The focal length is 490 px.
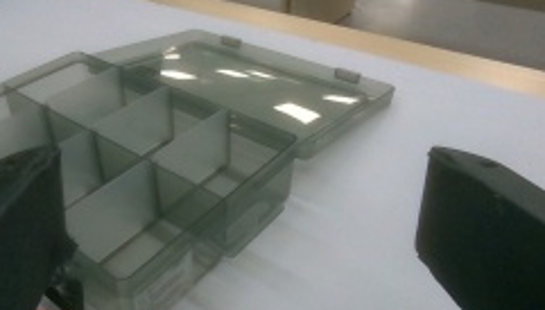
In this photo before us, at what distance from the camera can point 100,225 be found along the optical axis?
0.235 meters

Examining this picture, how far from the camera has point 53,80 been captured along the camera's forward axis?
0.341 m

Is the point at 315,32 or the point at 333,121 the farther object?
the point at 315,32

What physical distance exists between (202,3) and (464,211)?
1.923 ft

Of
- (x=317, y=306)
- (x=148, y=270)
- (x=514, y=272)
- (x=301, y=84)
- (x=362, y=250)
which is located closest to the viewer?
(x=514, y=272)

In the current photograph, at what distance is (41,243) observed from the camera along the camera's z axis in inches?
3.15

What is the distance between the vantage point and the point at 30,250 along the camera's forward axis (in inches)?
2.96

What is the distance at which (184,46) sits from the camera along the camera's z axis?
459mm

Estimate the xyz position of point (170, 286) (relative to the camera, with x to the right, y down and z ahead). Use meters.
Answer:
(-0.045, 0.058, 0.215)

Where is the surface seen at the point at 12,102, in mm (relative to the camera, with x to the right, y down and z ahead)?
(-173, -35, 306)

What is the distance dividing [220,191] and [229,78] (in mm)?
145

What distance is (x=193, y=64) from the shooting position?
0.428 meters

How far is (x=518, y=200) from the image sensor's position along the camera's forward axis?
0.079 metres

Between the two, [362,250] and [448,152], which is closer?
[448,152]

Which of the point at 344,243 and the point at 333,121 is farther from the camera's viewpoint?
the point at 333,121

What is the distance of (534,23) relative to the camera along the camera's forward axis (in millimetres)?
2362

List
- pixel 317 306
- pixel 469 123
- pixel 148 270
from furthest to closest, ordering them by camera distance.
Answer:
pixel 469 123
pixel 317 306
pixel 148 270

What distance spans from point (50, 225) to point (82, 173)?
7.96 inches

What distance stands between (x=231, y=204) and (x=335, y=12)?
7.036 ft

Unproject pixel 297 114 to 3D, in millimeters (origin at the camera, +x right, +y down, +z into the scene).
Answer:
(17, -30, 371)

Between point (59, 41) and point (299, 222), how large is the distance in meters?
0.324

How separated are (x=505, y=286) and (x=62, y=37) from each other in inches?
18.91

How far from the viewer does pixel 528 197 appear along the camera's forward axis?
0.080 metres
